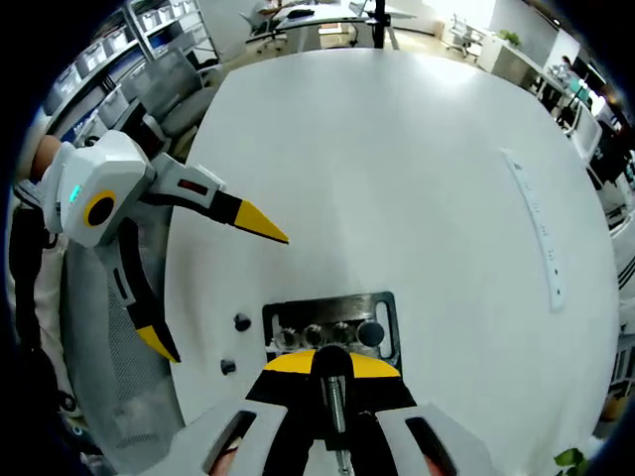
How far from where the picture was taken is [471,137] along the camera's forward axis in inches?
10.61

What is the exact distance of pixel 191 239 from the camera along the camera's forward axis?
0.246 m

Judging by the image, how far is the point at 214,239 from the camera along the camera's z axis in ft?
0.799

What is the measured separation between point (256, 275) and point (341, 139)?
219 millimetres

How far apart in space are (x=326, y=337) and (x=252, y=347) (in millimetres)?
102

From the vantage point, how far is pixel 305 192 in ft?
0.825

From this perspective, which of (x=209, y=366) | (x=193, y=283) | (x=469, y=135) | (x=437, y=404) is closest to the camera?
(x=437, y=404)

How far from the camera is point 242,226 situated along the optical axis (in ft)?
0.490

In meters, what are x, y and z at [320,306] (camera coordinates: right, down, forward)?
(-0.006, 0.045, 0.173)

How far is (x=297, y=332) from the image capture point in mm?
163

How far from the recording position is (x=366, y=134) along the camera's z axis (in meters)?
0.274

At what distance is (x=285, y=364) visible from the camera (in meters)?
0.084

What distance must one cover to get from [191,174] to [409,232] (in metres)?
0.225

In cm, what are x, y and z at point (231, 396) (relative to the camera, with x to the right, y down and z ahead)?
(-11.4, 17.1, 19.0)

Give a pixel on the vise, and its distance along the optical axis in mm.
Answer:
(287, 315), 171 mm

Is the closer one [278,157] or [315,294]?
[315,294]

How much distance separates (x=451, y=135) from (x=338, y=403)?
405mm

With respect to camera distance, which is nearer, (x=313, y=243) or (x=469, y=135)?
(x=313, y=243)
